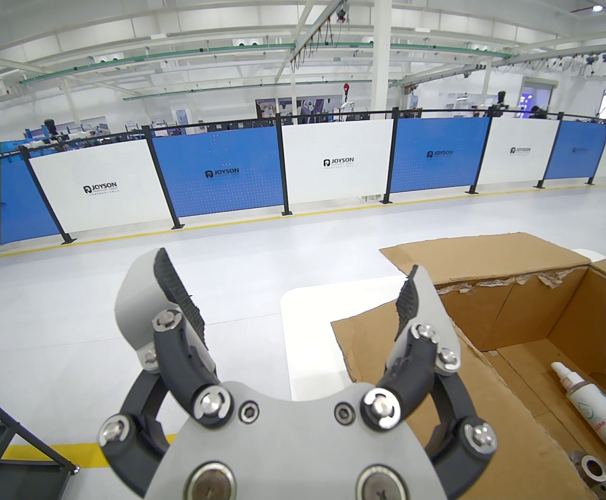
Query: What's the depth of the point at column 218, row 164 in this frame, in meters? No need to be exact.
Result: Approximately 2.6 metres
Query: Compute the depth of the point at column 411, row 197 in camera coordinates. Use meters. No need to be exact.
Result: Approximately 3.2 metres
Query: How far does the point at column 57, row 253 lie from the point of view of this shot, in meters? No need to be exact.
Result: Approximately 2.4 metres
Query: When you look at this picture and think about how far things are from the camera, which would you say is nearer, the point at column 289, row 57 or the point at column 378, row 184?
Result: The point at column 378, row 184
